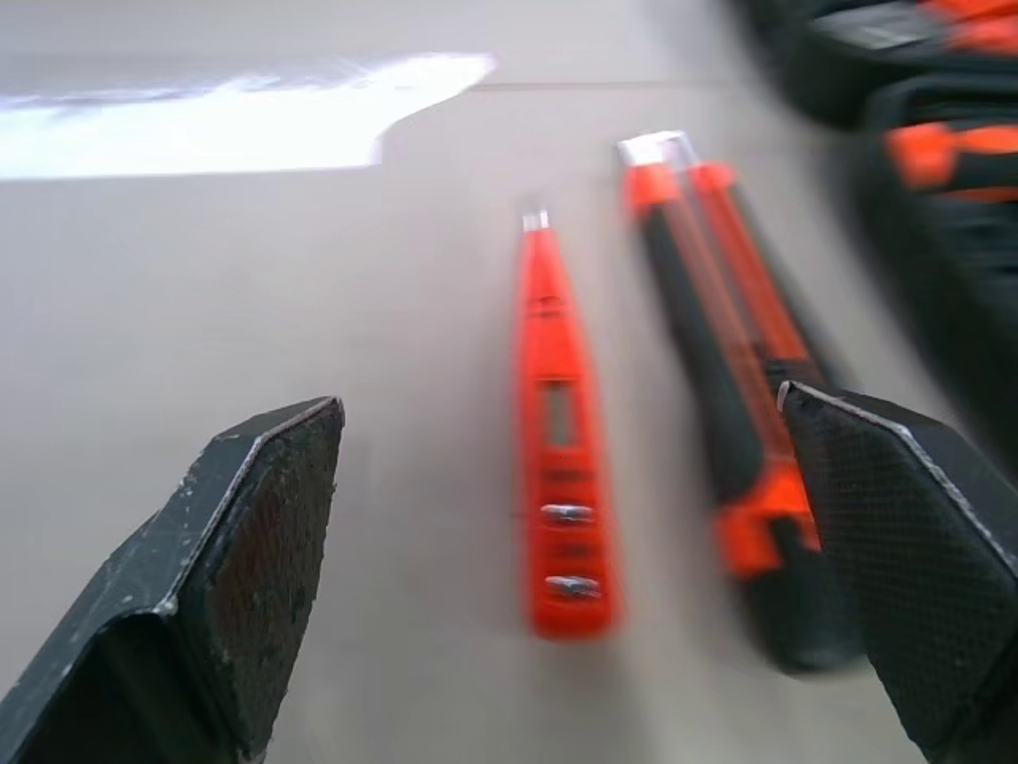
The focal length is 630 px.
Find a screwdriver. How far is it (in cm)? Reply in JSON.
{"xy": [567, 510], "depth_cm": 12.0}
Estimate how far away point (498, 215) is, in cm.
17.4
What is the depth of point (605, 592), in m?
0.11
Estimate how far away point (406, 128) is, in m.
0.19
